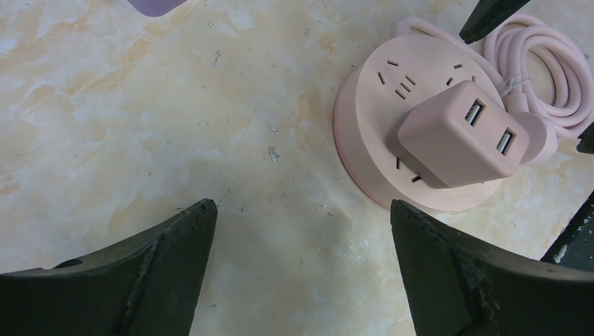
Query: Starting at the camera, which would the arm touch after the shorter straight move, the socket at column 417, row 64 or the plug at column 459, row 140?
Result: the plug
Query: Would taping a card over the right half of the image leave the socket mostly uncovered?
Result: no
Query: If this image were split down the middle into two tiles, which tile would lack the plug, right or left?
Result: left
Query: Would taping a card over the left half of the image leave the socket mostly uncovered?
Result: yes
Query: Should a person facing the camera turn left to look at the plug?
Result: yes
